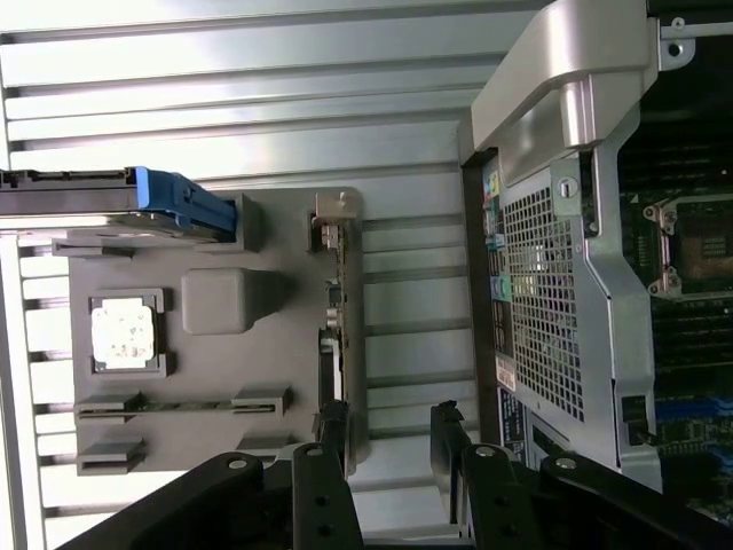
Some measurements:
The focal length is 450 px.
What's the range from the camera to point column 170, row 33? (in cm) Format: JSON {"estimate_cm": 34.0}
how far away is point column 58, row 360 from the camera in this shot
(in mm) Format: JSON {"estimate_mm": 345}
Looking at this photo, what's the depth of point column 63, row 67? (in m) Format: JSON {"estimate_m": 0.341}
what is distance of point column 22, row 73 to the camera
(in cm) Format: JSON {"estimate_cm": 34.1}
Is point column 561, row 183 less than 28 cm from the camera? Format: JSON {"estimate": true}
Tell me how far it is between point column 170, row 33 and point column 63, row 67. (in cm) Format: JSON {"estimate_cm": 8.6}
